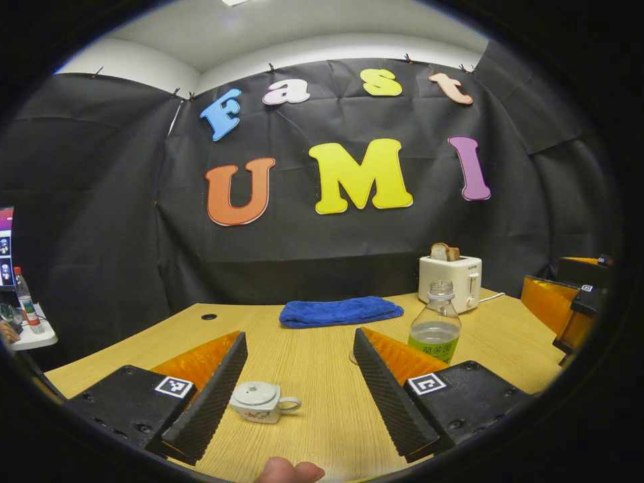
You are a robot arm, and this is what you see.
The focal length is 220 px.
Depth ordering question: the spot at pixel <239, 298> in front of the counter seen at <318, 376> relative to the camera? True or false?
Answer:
false
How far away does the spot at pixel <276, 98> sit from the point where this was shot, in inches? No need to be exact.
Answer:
32
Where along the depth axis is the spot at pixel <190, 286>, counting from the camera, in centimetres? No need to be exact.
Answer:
80
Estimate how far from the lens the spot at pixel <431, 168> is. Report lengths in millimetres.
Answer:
684
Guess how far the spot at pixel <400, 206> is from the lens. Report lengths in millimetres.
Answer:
713
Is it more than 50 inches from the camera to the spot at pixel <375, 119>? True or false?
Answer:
false
